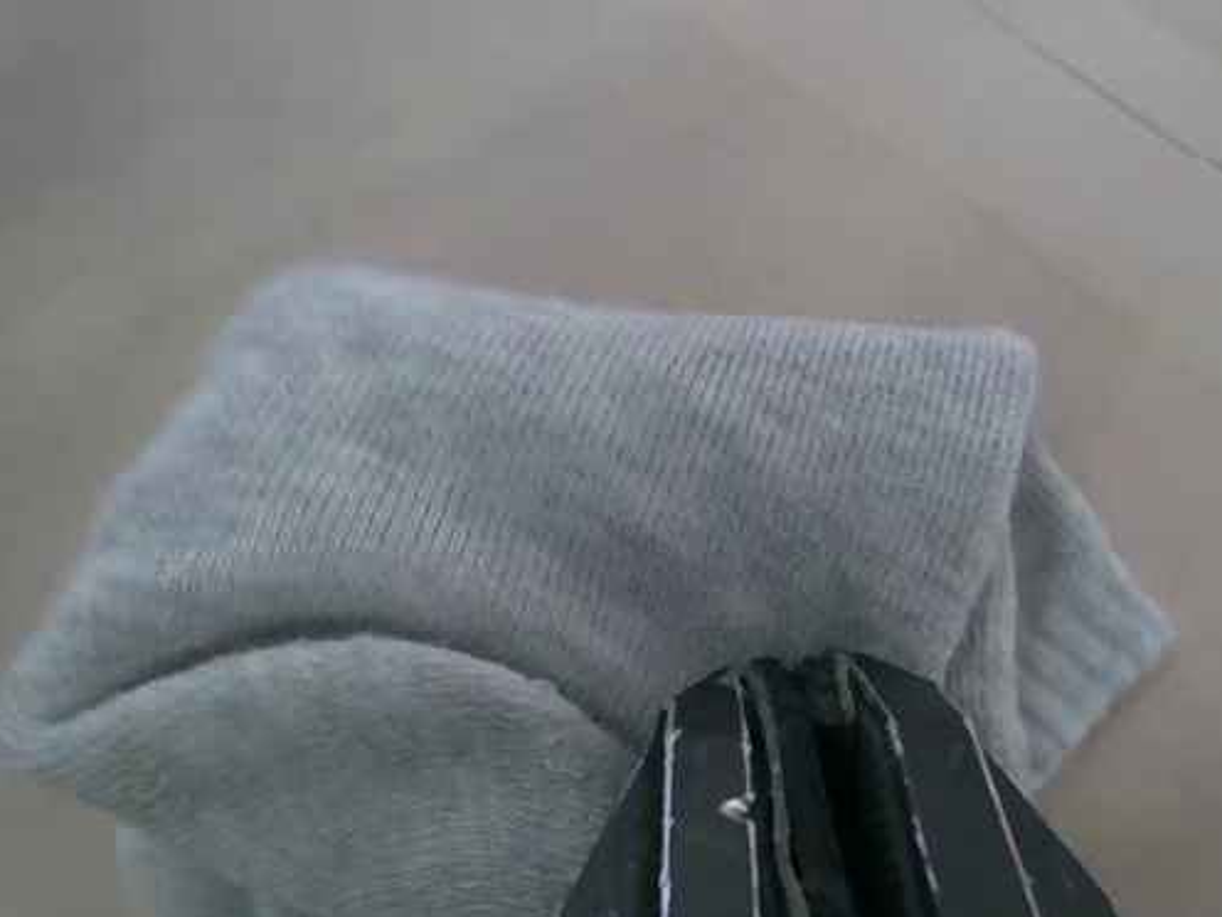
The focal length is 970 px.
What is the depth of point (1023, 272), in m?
0.156
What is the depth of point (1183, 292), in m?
0.154
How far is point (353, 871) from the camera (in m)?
0.086
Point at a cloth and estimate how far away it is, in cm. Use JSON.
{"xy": [365, 647], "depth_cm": 8.6}
